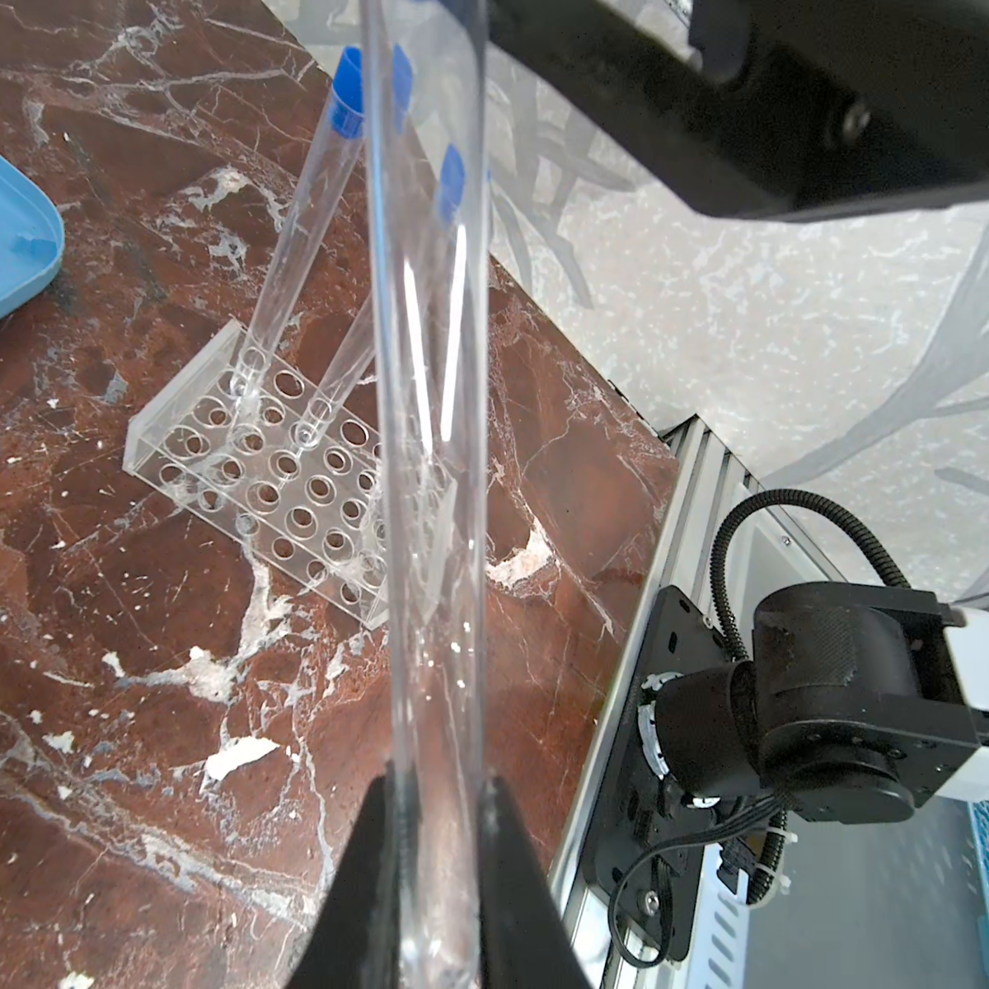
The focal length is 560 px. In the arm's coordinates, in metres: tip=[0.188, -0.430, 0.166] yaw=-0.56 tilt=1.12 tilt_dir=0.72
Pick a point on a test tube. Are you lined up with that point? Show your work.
Test tube: at (338, 138)
Spot straight below the gripper: (222, 852)
Error right in the picture ≈ -0.034 m (measured parallel to the ground, though from here the point appears right of the landing spot)
Error up in the picture ≈ 0.180 m
Picture right, in the arm's axes = (cos(yaw), sin(yaw)) = (cos(-0.56), sin(-0.56)) = (0.847, -0.531)
Picture up, in the arm's axes = (-sin(yaw), cos(yaw)) = (0.531, 0.847)
Move = error right × picture right + error up × picture up = -0.034 × (0.847, -0.531) + 0.180 × (0.531, 0.847) = (0.067, 0.171) m
New position = tip + move = (0.188, -0.430) + (0.067, 0.171) = (0.255, -0.259) m
Distance to move = √(0.067² + 0.171²) = 0.184 m
Lined up (within 0.02 m)? 0.184 ≥ 0.02, so no
